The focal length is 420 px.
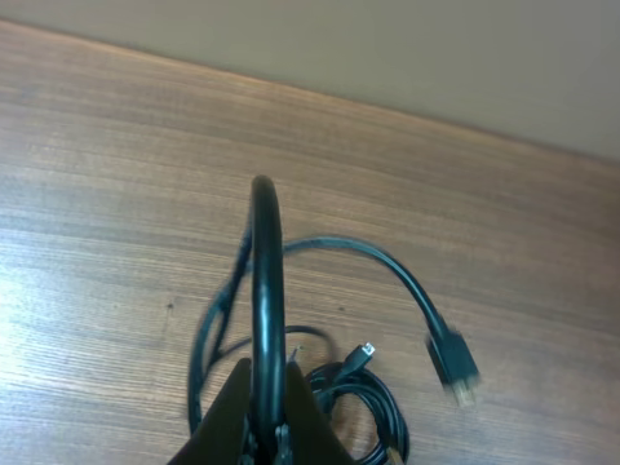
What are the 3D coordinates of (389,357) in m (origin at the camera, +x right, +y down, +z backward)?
(0.076, 0.122, -0.418)

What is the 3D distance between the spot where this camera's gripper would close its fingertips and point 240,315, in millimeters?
310

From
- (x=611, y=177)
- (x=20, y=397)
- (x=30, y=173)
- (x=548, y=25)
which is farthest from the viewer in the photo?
(x=611, y=177)

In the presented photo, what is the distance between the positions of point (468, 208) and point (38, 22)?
0.551 m

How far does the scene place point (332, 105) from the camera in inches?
20.57

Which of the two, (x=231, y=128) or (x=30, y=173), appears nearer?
(x=30, y=173)

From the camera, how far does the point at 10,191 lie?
0.384 meters

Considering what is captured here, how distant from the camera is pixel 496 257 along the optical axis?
0.494 meters

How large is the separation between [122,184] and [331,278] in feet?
0.776

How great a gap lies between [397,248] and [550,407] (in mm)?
217

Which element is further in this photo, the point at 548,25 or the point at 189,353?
the point at 548,25

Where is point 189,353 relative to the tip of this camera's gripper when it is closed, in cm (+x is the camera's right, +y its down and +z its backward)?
(-10.0, 7.6, -27.6)

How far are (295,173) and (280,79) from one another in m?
0.133

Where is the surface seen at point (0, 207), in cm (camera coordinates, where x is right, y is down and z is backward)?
(-29.9, -2.4, -37.6)

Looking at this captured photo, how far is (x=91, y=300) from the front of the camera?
14.40 inches

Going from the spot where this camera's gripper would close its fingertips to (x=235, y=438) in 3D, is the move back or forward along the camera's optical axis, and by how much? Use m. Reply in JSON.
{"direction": "back", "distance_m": 0.035}

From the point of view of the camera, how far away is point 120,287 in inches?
14.85

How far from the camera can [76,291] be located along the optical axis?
36.5 cm

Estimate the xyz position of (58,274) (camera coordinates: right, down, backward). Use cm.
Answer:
(-23.3, 3.9, -36.7)

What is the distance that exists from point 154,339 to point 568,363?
426 millimetres

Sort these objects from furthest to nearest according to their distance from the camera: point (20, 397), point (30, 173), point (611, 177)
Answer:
point (611, 177), point (30, 173), point (20, 397)

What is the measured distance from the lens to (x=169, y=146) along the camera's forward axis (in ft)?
1.464

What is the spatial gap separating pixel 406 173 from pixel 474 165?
0.096 metres

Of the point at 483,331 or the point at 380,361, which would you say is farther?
the point at 483,331

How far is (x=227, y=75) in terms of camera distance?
1.646ft

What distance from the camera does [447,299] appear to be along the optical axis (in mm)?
458

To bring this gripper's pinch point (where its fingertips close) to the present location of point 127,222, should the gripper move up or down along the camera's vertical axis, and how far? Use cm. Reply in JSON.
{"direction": "up", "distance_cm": 4.4}
